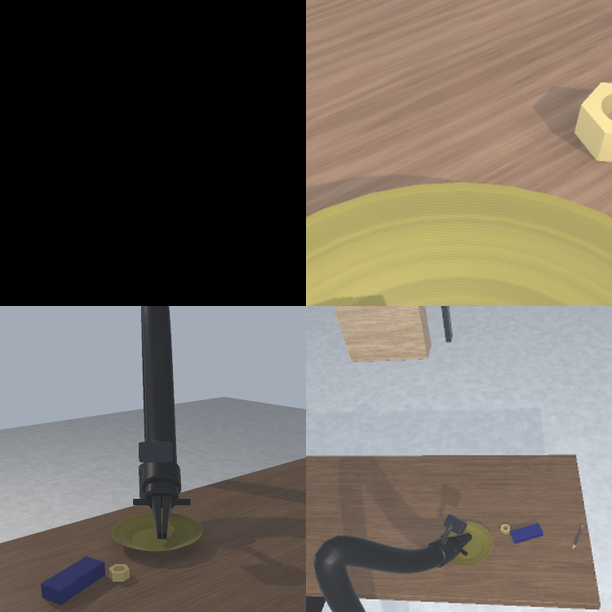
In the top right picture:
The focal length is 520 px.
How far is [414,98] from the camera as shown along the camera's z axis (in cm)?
20.2

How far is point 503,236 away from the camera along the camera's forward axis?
14.2cm

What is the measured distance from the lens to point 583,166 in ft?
0.59

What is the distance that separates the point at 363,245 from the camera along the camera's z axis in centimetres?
13.9

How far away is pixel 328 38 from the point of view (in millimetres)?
229

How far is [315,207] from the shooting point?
0.545 ft

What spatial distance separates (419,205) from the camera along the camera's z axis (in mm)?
144

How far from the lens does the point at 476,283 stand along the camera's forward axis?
139 millimetres
